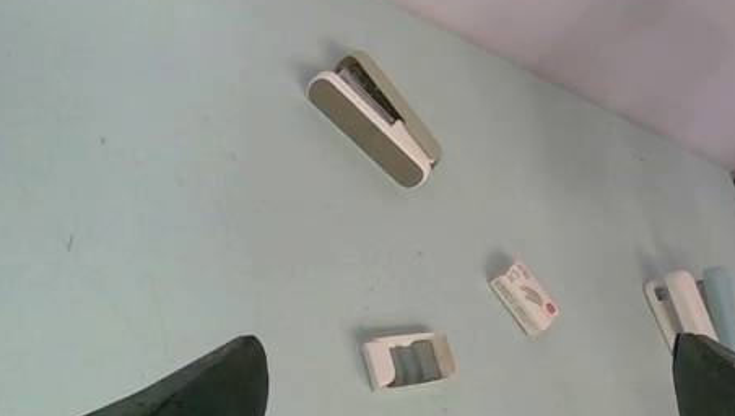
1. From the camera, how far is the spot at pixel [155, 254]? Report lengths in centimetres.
39.8 centimetres
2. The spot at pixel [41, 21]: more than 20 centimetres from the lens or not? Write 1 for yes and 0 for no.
1
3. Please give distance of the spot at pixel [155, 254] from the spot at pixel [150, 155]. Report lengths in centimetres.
6.3 centimetres
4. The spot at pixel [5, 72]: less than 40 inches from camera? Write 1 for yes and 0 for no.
1
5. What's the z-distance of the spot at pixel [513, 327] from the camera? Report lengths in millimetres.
525 millimetres
